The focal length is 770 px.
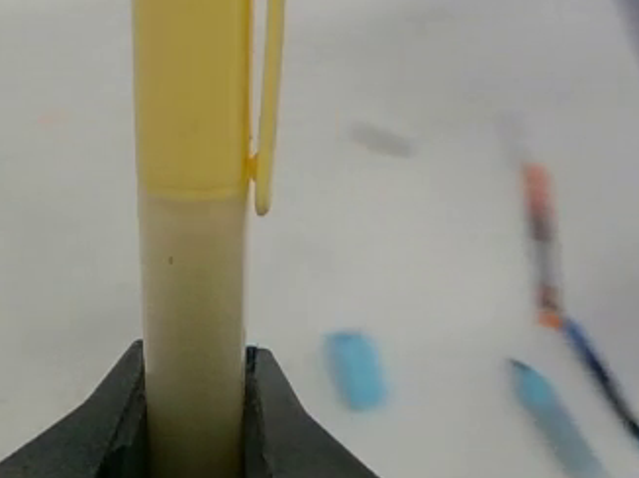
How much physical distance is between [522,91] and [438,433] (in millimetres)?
265

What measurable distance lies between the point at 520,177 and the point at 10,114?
349 millimetres

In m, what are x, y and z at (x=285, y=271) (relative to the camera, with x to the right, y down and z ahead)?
(-0.020, 0.019, 0.439)

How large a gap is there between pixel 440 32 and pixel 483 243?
0.501ft

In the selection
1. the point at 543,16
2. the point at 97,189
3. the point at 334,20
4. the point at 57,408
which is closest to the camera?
the point at 57,408

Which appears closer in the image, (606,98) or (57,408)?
(57,408)

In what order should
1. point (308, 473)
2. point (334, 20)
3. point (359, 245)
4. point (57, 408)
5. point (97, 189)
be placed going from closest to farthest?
point (308, 473)
point (57, 408)
point (97, 189)
point (359, 245)
point (334, 20)

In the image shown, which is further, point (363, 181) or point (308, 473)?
point (363, 181)

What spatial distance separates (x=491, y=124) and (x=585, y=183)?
0.094m

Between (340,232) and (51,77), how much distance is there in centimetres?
18.7

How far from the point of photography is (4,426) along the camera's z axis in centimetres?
33.9

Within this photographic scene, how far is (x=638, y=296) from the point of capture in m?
0.594

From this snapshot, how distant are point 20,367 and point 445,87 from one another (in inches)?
13.44

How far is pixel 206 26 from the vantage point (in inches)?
3.49

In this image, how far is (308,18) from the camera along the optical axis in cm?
49.4

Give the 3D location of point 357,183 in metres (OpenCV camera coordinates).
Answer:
(0.023, -0.034, 0.482)

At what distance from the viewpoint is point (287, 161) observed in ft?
1.504

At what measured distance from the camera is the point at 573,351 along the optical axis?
0.544m

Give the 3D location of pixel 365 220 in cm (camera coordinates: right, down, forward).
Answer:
(2.7, -1.1, 47.8)

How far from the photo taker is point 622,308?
58.2 cm

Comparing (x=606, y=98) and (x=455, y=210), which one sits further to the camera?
(x=606, y=98)

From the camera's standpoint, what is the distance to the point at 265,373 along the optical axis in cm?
12.3

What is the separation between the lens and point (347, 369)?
43.0 cm
